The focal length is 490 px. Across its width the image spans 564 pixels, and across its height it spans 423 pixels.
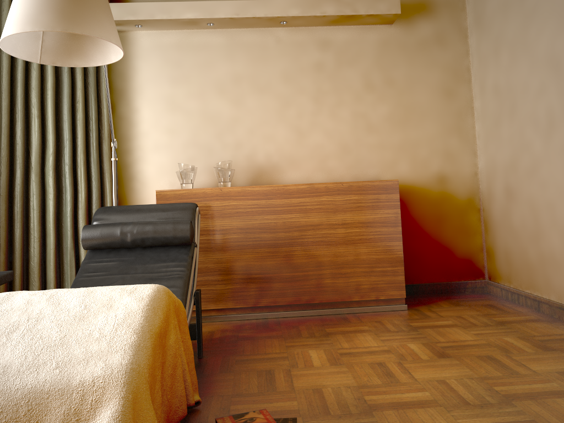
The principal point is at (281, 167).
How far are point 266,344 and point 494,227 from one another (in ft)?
6.66

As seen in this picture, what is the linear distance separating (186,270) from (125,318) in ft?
3.30

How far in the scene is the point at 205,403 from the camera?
1.91 meters

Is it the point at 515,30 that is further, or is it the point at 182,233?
the point at 515,30

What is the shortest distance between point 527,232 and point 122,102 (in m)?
3.06

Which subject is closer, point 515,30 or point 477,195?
point 515,30

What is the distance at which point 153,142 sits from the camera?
3.75m

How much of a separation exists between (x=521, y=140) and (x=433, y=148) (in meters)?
0.73

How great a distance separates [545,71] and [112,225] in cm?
268

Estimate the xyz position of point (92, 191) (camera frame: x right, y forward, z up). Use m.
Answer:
(-1.32, 3.39, -0.17)

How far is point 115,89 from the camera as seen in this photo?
376 centimetres

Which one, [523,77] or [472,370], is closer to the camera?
[472,370]

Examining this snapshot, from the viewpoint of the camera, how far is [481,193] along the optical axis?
3.86 meters

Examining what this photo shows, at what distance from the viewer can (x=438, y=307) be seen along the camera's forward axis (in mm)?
3385

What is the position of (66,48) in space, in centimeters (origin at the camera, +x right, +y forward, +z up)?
(-94, 212, 52)

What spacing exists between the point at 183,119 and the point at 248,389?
2.27 m

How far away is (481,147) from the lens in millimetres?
3833

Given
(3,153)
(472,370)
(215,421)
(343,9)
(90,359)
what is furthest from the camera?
(343,9)

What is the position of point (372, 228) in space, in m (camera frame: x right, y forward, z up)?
(0.62, 3.35, -0.42)

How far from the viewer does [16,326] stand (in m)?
1.40

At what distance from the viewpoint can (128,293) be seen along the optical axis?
1570 mm

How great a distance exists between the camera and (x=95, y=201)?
3386 mm

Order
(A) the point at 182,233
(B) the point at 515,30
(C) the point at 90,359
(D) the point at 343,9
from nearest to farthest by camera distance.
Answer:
(C) the point at 90,359, (A) the point at 182,233, (B) the point at 515,30, (D) the point at 343,9
